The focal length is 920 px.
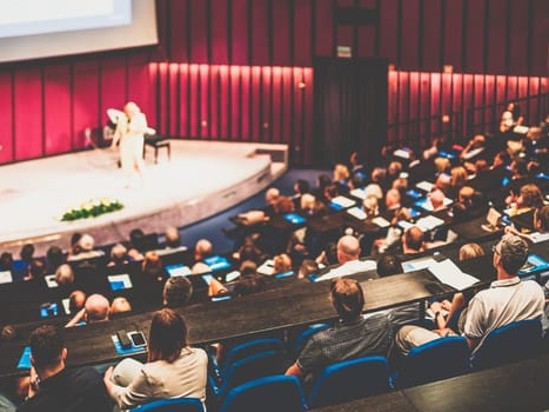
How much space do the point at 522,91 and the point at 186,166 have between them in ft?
17.9

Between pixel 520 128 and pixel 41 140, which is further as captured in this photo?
pixel 41 140

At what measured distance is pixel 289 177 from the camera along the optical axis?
15.4m

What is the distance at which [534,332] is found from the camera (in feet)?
14.9

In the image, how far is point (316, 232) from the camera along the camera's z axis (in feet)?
30.0

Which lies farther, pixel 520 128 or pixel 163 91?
pixel 163 91

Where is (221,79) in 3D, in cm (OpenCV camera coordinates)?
(-92, -220, 1609)

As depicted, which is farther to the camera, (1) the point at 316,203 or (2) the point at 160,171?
(2) the point at 160,171

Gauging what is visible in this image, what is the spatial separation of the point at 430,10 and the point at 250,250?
8.26 meters

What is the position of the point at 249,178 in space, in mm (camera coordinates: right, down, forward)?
(-368, -412, 13761)

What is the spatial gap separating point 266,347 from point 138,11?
11243mm

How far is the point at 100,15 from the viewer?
13959 millimetres

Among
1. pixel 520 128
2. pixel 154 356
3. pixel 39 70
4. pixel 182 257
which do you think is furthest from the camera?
pixel 39 70

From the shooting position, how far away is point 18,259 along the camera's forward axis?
10528 mm

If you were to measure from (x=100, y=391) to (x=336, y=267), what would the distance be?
2863 mm

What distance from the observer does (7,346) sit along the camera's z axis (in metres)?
4.48

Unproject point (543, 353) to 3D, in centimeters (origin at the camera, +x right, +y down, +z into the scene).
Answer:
(136, 74, 470)

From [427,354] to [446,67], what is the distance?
11258 millimetres

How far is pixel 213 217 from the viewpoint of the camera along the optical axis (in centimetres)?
1283

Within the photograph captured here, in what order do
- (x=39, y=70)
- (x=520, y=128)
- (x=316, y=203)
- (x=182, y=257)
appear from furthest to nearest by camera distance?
(x=39, y=70) > (x=520, y=128) > (x=316, y=203) > (x=182, y=257)

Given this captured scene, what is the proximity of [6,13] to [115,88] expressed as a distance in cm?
331

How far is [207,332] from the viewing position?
454cm

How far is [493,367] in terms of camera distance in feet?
14.2
